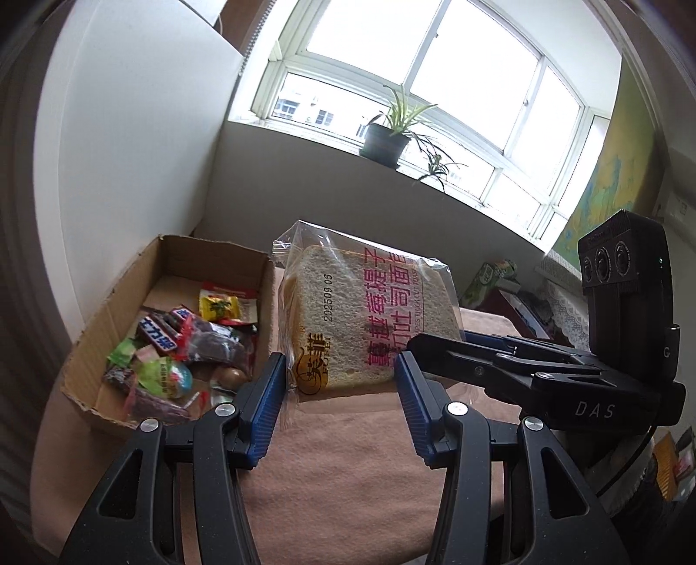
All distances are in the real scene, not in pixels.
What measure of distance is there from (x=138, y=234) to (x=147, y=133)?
168 mm

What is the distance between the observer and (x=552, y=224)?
1.82m

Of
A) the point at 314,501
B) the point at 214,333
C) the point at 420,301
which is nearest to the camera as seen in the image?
the point at 420,301

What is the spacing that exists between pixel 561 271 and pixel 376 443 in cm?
157.7

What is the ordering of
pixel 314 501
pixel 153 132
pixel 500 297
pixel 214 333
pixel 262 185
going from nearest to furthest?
1. pixel 314 501
2. pixel 214 333
3. pixel 153 132
4. pixel 262 185
5. pixel 500 297

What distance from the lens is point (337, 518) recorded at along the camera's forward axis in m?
0.16

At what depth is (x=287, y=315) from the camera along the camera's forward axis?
115mm

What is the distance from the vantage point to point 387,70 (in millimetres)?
1156

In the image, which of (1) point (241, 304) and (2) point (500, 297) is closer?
(1) point (241, 304)

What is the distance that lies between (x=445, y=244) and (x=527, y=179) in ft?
4.76

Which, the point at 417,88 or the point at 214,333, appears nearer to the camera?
the point at 214,333

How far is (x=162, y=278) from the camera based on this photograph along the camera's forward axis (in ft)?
1.02

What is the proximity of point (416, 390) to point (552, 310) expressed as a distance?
1.51 m

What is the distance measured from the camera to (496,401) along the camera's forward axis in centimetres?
35.5

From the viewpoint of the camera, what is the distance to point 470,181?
166.2 centimetres

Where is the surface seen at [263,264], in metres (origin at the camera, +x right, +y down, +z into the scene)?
(-0.108, -0.032, 0.351)

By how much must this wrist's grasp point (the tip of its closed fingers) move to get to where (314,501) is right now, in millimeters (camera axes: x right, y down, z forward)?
(-24, 145, 42)

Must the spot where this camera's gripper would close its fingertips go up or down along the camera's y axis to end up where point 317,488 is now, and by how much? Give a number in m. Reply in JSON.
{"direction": "down", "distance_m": 0.139}

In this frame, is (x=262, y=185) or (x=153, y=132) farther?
(x=262, y=185)

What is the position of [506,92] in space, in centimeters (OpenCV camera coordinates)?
(116.5, -140.2, 125.1)

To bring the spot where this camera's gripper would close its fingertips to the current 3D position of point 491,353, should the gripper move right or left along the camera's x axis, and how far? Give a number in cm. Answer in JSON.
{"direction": "right", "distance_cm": 6.9}

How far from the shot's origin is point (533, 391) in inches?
3.19

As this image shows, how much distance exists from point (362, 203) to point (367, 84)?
93.8 centimetres

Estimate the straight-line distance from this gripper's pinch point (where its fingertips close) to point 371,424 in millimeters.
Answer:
177

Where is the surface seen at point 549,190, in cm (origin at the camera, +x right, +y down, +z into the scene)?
(182.4, -86.8, 172.0)

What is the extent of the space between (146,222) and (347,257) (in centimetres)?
42.4

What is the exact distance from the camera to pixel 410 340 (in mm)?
129
